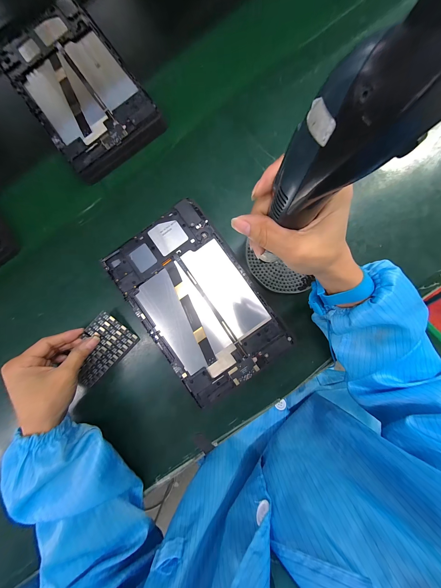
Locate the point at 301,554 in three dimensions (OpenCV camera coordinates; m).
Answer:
(0.064, 0.205, 0.161)

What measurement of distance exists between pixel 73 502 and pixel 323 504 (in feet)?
0.87

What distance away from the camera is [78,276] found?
0.30m

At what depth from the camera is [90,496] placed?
0.776 feet

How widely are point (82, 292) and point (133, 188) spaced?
17.0 cm

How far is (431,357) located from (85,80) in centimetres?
58.2

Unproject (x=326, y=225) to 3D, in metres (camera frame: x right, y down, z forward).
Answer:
(0.081, -0.052, 0.156)

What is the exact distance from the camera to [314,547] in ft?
0.53

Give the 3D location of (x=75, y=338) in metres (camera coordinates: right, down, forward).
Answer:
(-0.195, 0.060, 0.276)

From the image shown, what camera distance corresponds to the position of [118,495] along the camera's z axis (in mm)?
255

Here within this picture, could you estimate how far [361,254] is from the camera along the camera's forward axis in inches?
11.41

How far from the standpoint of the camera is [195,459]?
0.29 metres

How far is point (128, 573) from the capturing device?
23.2cm

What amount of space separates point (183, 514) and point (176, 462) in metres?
0.06

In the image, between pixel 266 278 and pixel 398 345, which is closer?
pixel 398 345

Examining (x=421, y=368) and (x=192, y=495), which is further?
(x=192, y=495)

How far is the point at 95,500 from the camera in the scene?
0.24 m

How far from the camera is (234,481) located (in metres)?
0.28

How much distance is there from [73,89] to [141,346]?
1.288 feet

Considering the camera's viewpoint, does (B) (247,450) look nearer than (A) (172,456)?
No

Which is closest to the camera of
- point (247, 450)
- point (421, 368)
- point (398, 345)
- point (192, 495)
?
point (398, 345)

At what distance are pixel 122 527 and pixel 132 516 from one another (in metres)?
0.01

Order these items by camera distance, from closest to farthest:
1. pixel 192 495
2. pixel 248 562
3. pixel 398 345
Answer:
pixel 248 562 → pixel 398 345 → pixel 192 495
